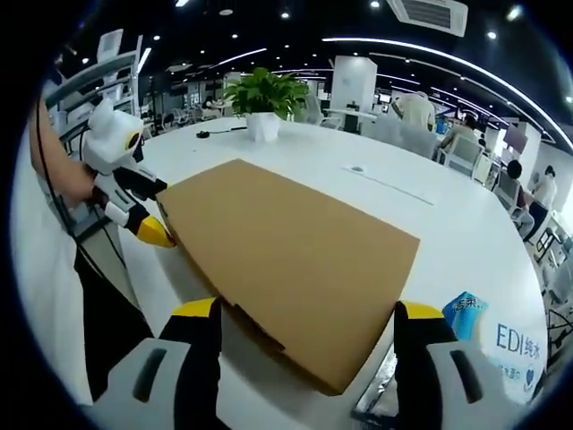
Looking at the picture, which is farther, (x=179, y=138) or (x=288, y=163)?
(x=179, y=138)

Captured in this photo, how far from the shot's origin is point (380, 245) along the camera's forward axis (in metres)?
0.145

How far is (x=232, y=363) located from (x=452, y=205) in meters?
0.617

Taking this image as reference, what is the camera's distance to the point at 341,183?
457 mm

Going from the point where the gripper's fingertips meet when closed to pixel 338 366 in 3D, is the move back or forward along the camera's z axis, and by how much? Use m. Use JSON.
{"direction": "back", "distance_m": 0.052}

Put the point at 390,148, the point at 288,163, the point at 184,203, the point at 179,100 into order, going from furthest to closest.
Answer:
the point at 179,100 → the point at 390,148 → the point at 288,163 → the point at 184,203

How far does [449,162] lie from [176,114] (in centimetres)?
639.3

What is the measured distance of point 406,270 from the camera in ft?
0.412

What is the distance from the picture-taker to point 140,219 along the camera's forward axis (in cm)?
15.0

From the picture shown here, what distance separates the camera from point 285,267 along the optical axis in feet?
0.417

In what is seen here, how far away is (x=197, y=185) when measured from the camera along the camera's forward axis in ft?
0.698

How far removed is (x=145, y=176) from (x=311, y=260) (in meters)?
0.256

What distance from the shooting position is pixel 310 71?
4719 millimetres

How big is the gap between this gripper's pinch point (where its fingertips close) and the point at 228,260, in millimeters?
69

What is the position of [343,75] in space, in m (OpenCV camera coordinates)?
(1.146, -3.860, 3.916)

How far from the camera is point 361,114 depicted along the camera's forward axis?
2806mm

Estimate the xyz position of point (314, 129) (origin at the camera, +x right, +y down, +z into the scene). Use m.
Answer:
(0.084, -0.541, 1.050)

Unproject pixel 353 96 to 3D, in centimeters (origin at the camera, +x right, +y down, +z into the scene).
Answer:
(139.6, -326.7, 412.3)

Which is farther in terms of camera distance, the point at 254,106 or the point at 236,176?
the point at 254,106

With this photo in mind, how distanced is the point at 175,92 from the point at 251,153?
6308 mm

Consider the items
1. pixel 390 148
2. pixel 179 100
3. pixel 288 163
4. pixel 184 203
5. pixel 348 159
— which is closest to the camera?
pixel 184 203

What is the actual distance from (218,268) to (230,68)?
721.9 centimetres

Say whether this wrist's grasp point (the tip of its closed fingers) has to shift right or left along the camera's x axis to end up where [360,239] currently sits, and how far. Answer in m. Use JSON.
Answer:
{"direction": "right", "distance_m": 0.038}

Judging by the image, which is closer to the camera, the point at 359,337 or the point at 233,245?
the point at 359,337

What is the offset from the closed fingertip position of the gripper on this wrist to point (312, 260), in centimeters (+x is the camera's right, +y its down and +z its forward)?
(-0.3, -2.6, 0.5)

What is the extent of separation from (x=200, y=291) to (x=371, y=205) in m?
0.352

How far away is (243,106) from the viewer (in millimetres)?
642
